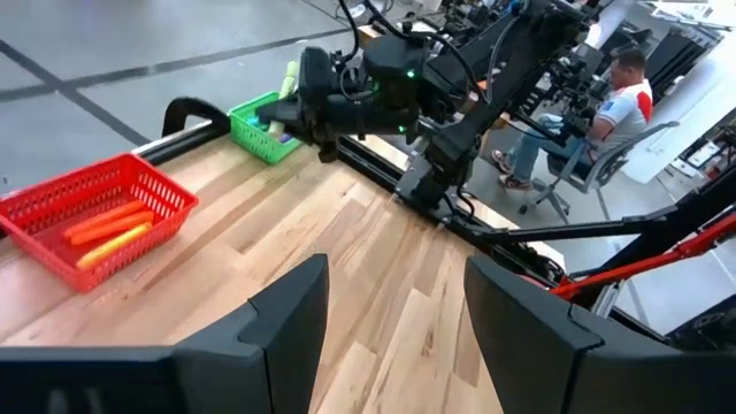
Work out which of pixel [242, 297] and pixel [331, 154] is closer to the camera. Return JSON.
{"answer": "pixel [242, 297]"}

Camera distance of pixel [269, 109] (mm)? A rough figure will do. Return JSON.
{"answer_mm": 495}

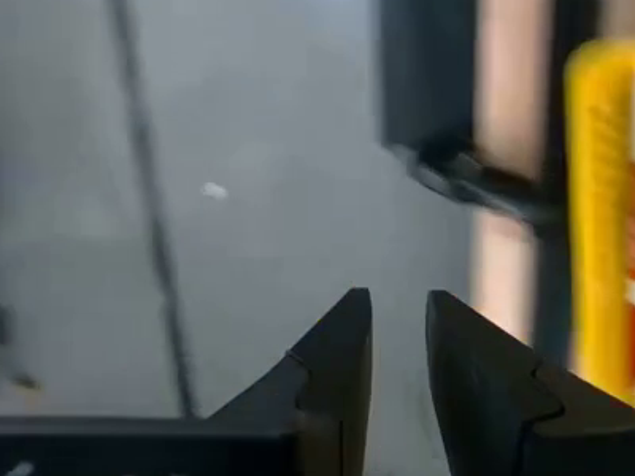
Work out which of pixel [518, 311] and pixel [232, 318] is closer to the camera. Return JSON.
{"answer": "pixel [518, 311]"}

Camera distance of pixel [23, 375] (mm)? A rough figure will do. Return JSON.
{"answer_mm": 2547}

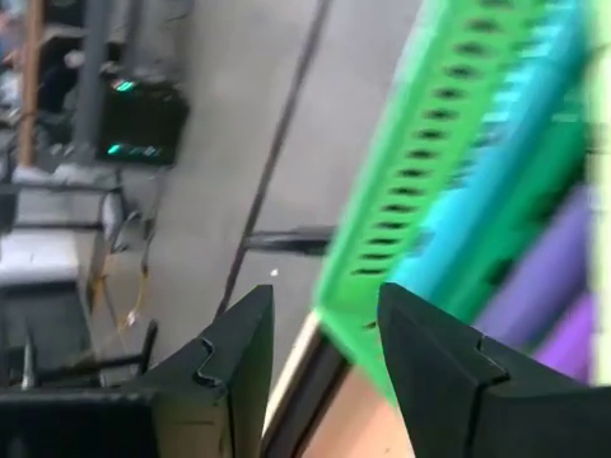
Work out which of pixel [542, 124] and pixel [332, 291] is closer to the camera. Return JSON.
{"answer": "pixel [542, 124]"}

Camera distance of pixel [250, 188] (mm)? A rough figure will do. Return JSON.
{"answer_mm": 1927}

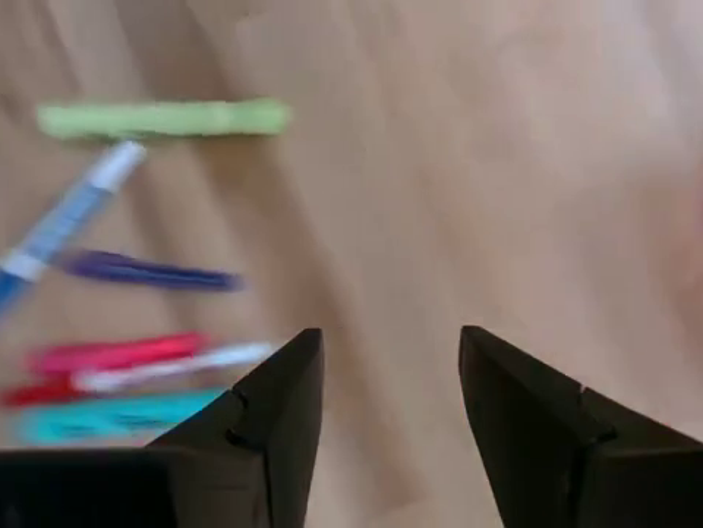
Work out which of pixel [255, 465] and pixel [459, 420] is closer to the camera. Return JSON.
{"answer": "pixel [255, 465]"}

Camera distance of pixel [374, 462] (mm)? A rough figure will do. Return JSON.
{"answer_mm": 249}

